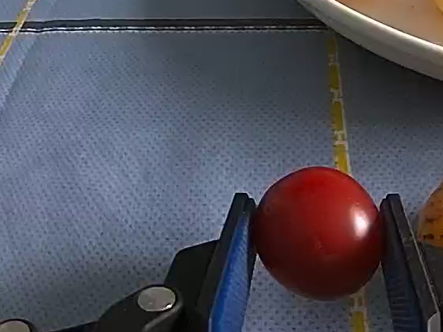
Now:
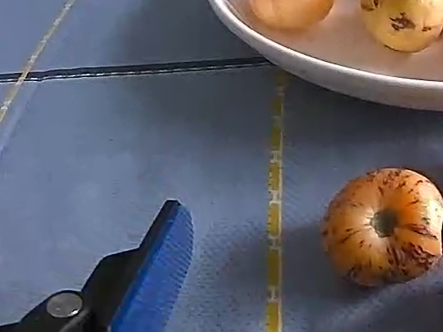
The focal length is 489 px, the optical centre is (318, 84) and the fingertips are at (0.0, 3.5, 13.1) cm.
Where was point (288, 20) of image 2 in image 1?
out of view
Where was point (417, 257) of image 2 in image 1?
out of view
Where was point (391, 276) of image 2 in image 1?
out of view
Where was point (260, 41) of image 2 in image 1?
[322, 2]
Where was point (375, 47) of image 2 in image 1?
[441, 20]
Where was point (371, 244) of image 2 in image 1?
out of view
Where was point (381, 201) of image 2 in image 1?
out of view
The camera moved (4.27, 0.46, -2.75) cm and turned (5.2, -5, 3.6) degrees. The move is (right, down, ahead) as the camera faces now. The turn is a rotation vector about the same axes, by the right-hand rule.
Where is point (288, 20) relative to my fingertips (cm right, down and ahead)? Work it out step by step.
Match in image 1: out of view, so can't triangulate
Depth ≈ 23.9 cm
Right of the camera = (x - centre x) · depth / focal length = (288 - 318) · 23.9 / 489 = -1.5 cm
Down from the camera = (y - centre y) · depth / focal length = (20 - 84) · 23.9 / 489 = -3.1 cm
Offset = (right, down, depth) - fingertips = (-1.5, -3.1, 23.9) - (0.0, 3.5, 13.1) = (-1.5, -6.6, 10.8) cm
Between the fingers? no
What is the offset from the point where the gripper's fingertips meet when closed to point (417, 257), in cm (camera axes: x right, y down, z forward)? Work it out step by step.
Match in image 1: out of view, so can't triangulate
Depth ≈ 13.9 cm
Right of the camera ≈ 3.0 cm
Down from the camera ≈ 5.2 cm
Offset = (right, down, depth) - fingertips = (3.0, 5.2, 13.9) - (0.0, 3.5, 13.1) = (3.0, 1.7, 0.8) cm
Between the fingers? no
